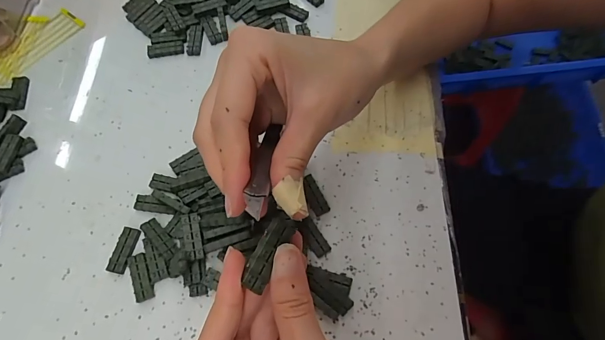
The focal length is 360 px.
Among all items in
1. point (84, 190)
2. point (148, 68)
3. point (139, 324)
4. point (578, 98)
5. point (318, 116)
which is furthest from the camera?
point (578, 98)

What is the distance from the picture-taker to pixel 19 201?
0.274 m

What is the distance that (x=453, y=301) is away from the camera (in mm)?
240

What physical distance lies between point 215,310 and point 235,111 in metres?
0.082

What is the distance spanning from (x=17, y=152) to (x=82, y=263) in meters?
0.110

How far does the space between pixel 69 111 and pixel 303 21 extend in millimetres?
223

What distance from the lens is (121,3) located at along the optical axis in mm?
355

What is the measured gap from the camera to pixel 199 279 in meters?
0.237

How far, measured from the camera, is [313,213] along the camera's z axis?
0.264 meters

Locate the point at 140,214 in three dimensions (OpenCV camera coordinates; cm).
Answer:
(-12.1, 3.3, 26.6)

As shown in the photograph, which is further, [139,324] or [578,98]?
[578,98]

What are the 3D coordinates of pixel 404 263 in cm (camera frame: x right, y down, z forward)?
(7.2, 6.6, 25.0)

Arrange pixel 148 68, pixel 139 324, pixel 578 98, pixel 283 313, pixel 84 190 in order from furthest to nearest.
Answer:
pixel 578 98, pixel 148 68, pixel 84 190, pixel 139 324, pixel 283 313

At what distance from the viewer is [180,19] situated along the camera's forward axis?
0.333 meters

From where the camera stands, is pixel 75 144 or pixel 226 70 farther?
pixel 75 144

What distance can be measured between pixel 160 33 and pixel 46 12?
0.129m

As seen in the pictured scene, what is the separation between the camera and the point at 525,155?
1.137m

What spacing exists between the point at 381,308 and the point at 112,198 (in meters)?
0.213

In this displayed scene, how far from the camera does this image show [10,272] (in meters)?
0.252

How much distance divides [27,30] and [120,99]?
5.30 inches

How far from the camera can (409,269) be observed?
24.9 cm

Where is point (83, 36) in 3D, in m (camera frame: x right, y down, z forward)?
(-0.210, -0.128, 0.341)

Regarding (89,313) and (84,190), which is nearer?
(89,313)
